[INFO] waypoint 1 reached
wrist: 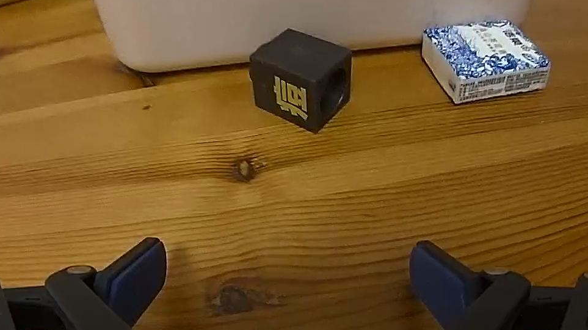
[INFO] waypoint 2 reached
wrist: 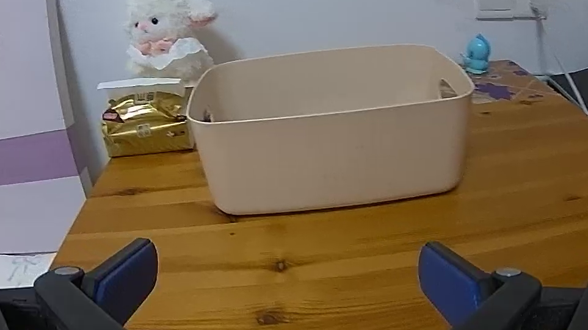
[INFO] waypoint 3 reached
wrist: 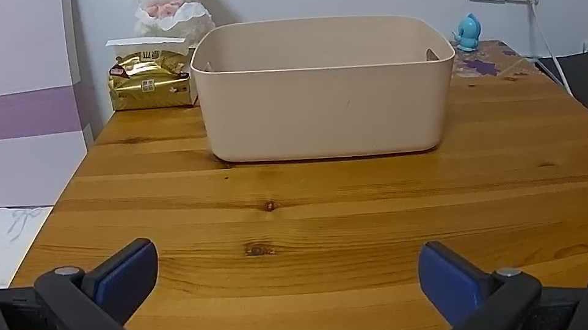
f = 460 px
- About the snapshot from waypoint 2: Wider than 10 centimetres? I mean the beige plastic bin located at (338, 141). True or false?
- True.
